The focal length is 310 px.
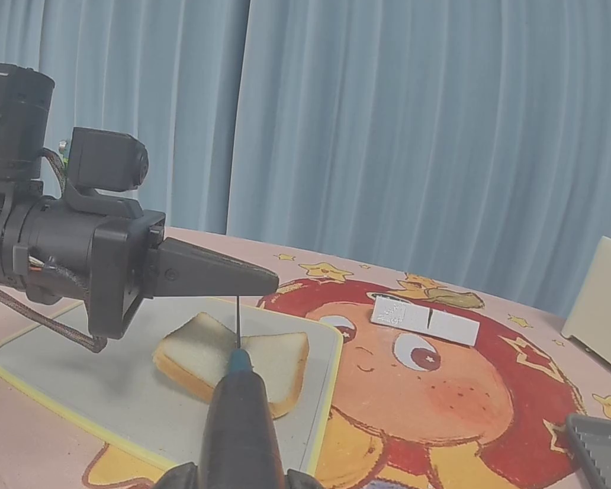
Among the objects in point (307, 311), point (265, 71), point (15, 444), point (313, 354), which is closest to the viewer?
point (15, 444)

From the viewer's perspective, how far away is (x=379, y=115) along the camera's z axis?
3.167 ft

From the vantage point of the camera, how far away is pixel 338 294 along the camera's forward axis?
1.271 feet

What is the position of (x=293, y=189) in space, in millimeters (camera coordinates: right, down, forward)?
(-38, -188, 1061)

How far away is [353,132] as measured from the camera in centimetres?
100.5

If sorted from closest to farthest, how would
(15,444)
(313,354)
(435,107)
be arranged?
(15,444) < (313,354) < (435,107)

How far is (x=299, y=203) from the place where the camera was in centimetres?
107.2

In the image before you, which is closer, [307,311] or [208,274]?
[208,274]

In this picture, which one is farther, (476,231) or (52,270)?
(476,231)

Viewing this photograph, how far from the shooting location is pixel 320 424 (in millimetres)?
162

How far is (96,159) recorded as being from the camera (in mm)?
133

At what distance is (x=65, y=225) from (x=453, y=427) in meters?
0.266

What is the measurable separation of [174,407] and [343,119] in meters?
1.028

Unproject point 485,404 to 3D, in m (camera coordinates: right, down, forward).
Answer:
(0.150, 0.118, 0.213)

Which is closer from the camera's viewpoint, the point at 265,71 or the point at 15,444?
the point at 15,444

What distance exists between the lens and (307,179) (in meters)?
1.058

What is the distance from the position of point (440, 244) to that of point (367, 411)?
906 millimetres

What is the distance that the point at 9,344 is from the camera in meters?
0.164

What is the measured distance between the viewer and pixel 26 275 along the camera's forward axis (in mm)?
113

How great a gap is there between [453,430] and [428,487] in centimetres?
5.8

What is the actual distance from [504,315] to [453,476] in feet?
1.190

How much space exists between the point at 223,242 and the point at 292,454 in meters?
0.464

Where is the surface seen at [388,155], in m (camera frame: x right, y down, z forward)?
(0.260, -0.283, 0.985)
